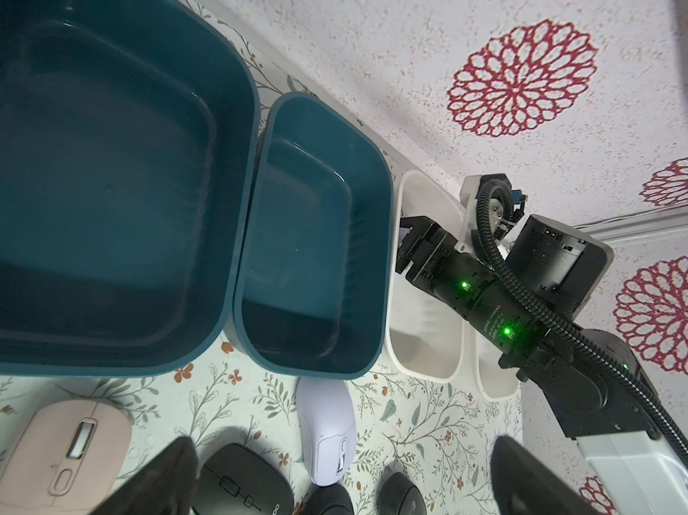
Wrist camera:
Which direction, right or left, would a robot push the black mice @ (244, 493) to get it to the black mouse @ (402, 505)?
right

Gripper should back off from the black mice. Down or up in the image?
up

Which way does the black mice have to go in the picture to reach the white mouse @ (324, 408)? Up or down?
up

